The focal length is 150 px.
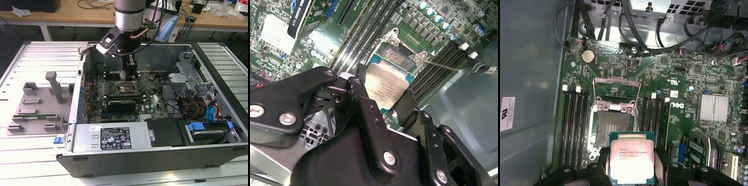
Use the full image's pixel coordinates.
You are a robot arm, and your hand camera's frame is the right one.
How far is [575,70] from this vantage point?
0.817ft

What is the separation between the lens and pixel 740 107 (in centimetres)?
25.6

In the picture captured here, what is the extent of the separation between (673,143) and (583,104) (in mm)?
156

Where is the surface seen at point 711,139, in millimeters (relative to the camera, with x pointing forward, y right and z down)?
(187, 108, 55)

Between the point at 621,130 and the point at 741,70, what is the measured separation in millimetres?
227

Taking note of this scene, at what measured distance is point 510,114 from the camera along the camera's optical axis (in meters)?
0.140

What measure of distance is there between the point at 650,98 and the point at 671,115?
0.157ft

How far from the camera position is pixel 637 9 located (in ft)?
0.560

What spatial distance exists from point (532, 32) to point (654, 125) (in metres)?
0.205

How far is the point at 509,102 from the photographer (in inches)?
5.40

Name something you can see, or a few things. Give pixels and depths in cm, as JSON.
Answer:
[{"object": "socket", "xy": [612, 126], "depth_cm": 24.6}, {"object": "cpu", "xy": [632, 163], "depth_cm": 14.4}]

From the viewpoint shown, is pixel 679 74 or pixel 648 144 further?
pixel 679 74

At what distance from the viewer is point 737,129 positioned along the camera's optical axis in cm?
25.5

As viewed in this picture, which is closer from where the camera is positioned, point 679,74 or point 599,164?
point 599,164

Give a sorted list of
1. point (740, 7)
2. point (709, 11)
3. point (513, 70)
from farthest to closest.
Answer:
1. point (709, 11)
2. point (740, 7)
3. point (513, 70)

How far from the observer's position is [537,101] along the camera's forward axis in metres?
0.186

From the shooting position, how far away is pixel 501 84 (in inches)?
4.87

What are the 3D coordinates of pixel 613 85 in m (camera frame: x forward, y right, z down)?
(0.251, -0.017, -0.016)
